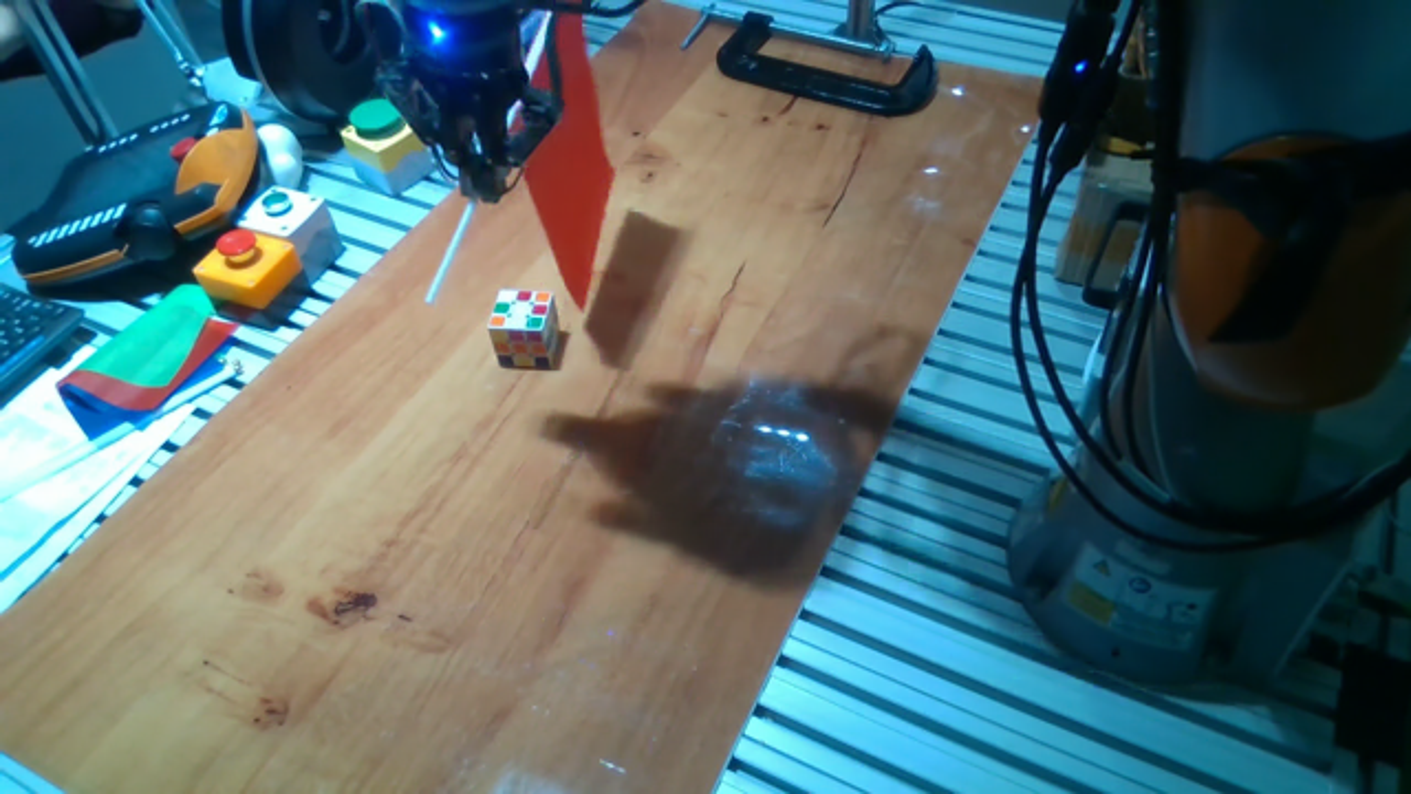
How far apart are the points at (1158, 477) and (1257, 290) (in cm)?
21.2
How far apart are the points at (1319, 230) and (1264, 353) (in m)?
0.064
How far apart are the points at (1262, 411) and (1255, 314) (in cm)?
5.5
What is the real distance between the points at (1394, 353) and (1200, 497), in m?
0.192
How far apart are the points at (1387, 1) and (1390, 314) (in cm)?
13.9
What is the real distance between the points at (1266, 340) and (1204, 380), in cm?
4.0
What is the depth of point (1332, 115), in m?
0.445
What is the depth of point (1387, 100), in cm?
43.9
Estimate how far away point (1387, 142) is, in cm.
44.4
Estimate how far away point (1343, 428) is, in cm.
50.7
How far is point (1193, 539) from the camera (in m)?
0.664
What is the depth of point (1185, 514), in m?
0.658
